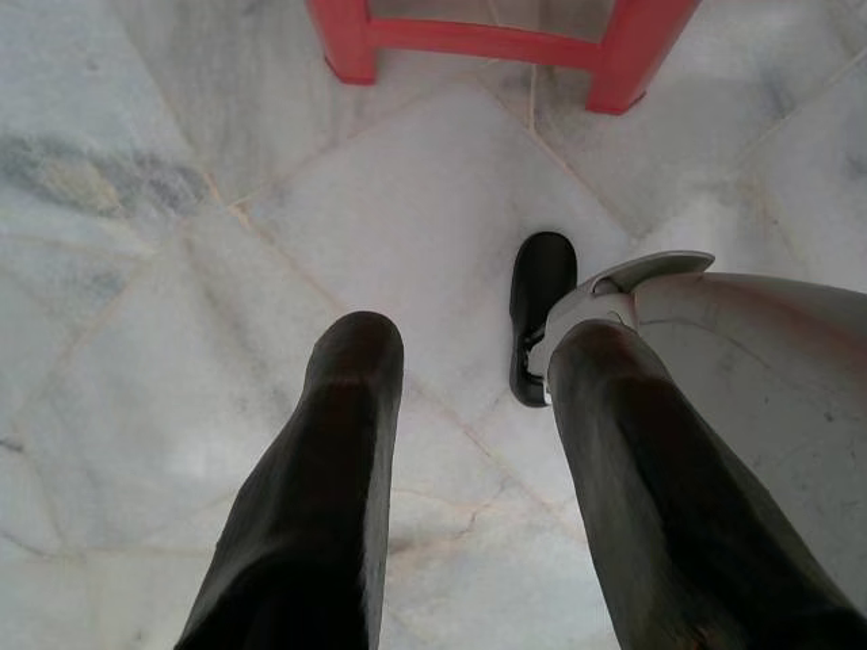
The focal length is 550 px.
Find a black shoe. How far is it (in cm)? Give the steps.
Position in the image: (546, 264)
Edges: (530, 405), (550, 233)
Size in the image = √((550 - 530)² + (405 - 233)²) = 173 px
Actual size ≈ 19.6 cm
Distance from the camera = focal length × actual size / size in the image = 550 × 19.6 / 173 = 62.3 cm
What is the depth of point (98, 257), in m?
0.67
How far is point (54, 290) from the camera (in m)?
0.68
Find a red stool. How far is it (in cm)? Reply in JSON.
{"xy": [645, 27], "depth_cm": 41.0}
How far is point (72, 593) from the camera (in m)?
0.74
